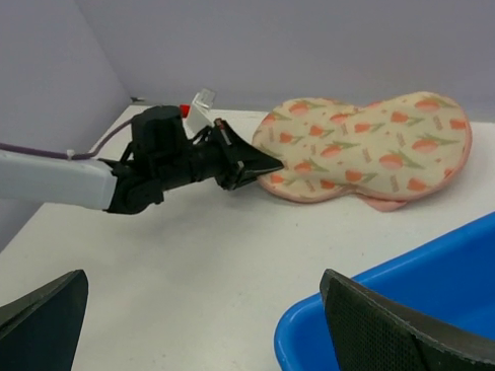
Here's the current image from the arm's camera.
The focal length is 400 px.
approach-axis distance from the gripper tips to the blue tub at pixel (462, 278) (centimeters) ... 12.5
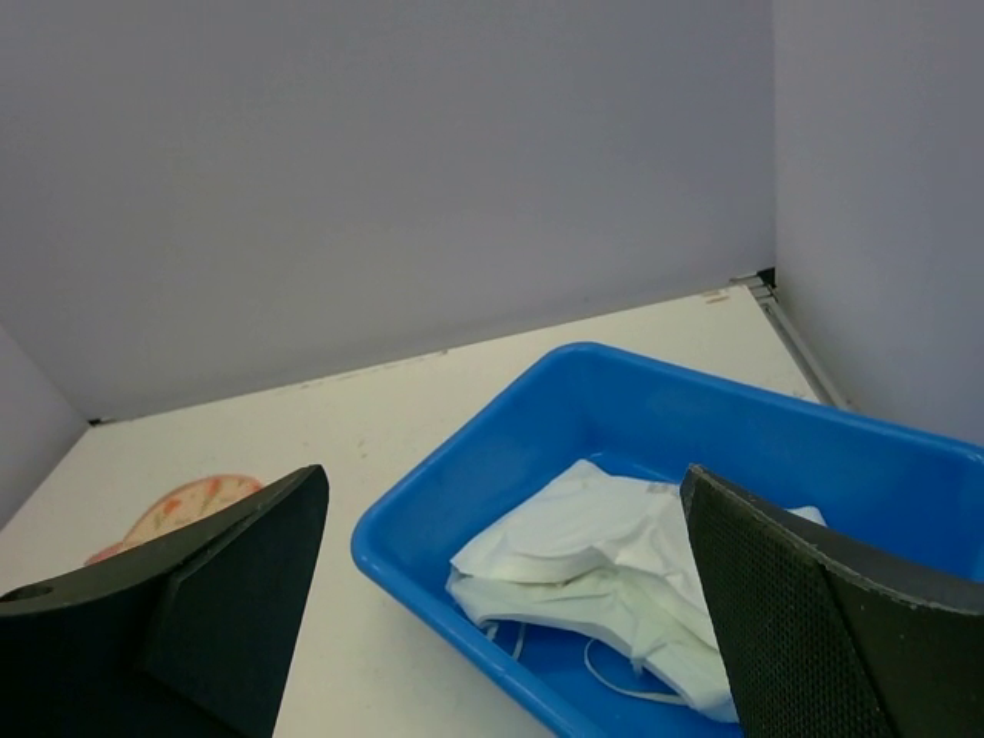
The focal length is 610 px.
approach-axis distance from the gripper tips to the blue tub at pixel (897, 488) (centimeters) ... 13.5
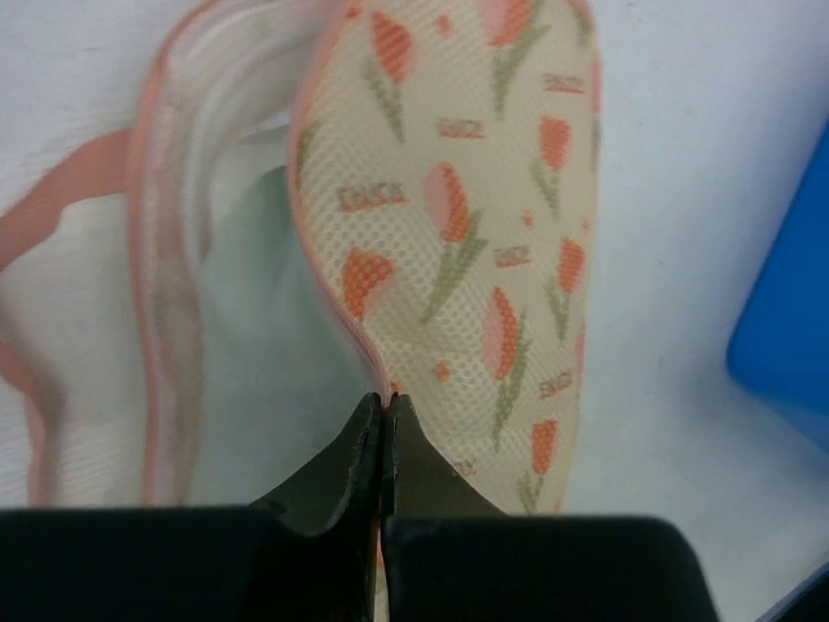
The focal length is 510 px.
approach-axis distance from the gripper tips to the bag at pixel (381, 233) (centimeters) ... 4.7
